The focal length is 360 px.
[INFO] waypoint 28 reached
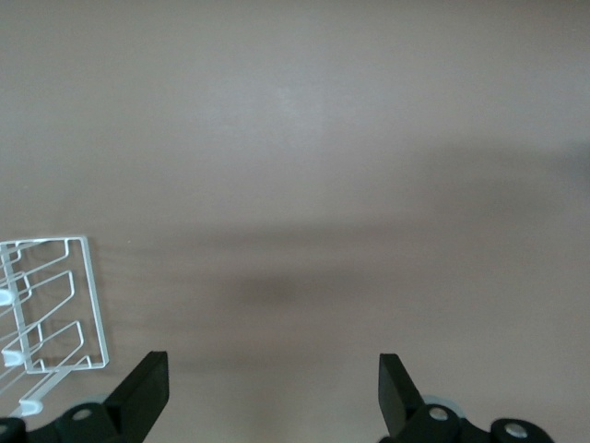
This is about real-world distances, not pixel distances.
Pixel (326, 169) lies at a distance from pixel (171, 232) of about twenty-seven centimetres.
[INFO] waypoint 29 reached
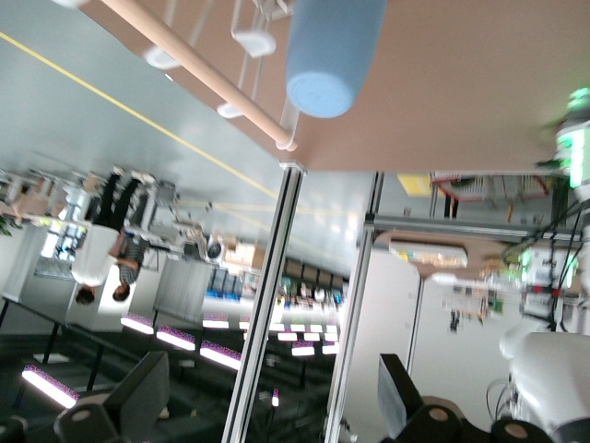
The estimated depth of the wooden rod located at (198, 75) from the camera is twenty-four centimetres.
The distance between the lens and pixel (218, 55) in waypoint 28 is fifty-two centimetres.
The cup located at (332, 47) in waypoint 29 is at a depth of twenty-five centimetres.
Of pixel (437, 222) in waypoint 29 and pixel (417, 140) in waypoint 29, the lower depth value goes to pixel (417, 140) in waypoint 29.
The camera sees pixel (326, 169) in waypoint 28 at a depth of fifty-six centimetres.
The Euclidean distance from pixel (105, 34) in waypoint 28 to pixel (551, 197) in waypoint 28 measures seventy-three centimetres.
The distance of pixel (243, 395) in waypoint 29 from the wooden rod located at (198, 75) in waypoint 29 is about seventy-one centimetres.
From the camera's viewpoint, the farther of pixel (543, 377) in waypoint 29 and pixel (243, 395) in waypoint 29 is pixel (243, 395) in waypoint 29.
